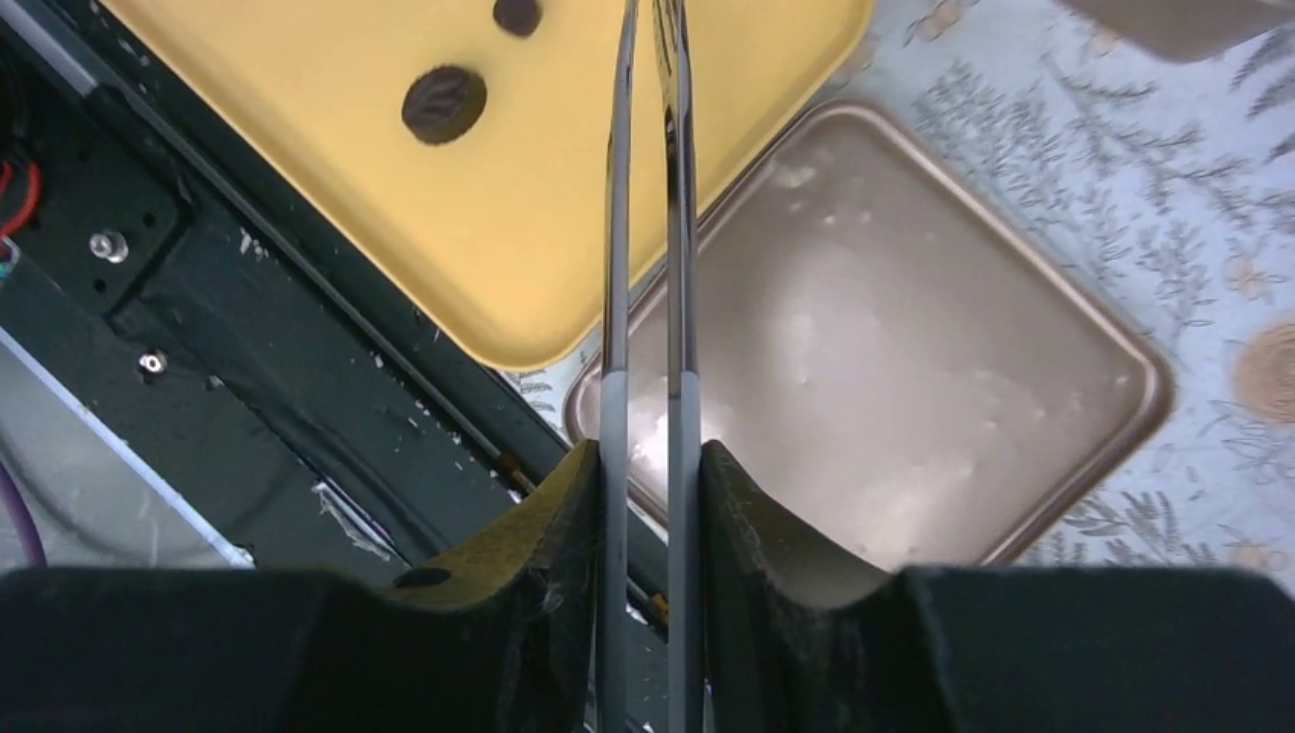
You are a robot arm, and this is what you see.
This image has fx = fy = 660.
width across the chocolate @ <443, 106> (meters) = 0.035
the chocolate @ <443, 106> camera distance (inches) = 10.3
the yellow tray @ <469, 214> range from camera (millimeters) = 281
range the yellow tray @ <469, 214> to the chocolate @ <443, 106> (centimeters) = 4.4
